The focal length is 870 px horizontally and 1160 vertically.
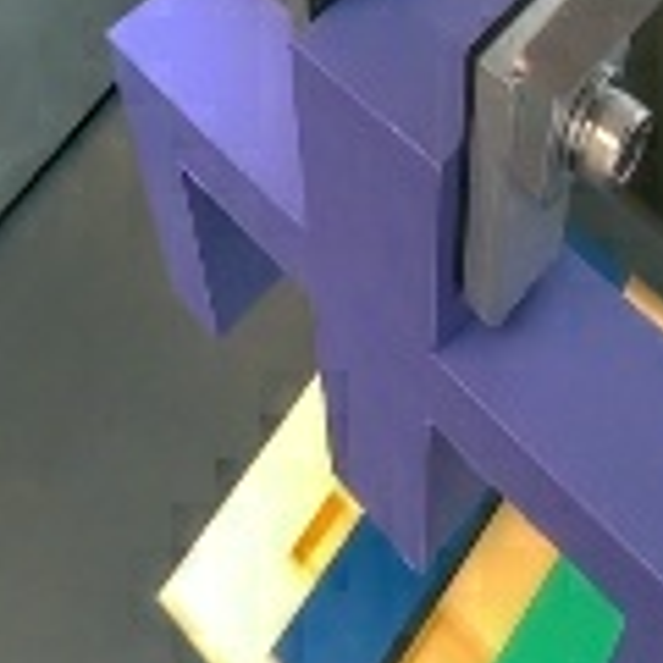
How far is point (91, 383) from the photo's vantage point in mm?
495

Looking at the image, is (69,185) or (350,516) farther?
(69,185)

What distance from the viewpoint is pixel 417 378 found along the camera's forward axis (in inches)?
6.07

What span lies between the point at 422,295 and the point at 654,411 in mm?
40

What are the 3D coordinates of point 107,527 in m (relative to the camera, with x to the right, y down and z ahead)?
(-0.119, 0.079, 0.465)

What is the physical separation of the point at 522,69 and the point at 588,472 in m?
0.051

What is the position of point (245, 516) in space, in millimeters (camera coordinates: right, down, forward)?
(-39, 64, 399)

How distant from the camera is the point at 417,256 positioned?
134 mm

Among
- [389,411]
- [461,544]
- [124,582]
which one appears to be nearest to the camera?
[389,411]

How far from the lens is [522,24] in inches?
4.47

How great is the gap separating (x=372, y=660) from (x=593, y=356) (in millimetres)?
224

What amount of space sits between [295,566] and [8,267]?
0.251 metres

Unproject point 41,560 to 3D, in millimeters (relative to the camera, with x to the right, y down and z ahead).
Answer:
(-154, 92, 463)

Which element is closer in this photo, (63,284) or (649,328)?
(649,328)

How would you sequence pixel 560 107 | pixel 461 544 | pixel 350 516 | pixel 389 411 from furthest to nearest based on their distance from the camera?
1. pixel 350 516
2. pixel 461 544
3. pixel 389 411
4. pixel 560 107

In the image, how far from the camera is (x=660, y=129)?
0.446 metres

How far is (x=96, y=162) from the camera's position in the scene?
547 mm

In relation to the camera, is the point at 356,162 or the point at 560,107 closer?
the point at 560,107

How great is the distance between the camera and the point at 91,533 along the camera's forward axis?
46.5 cm

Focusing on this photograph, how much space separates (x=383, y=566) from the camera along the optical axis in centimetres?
35.5

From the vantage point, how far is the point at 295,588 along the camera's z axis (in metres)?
0.384

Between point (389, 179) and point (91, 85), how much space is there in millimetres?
463
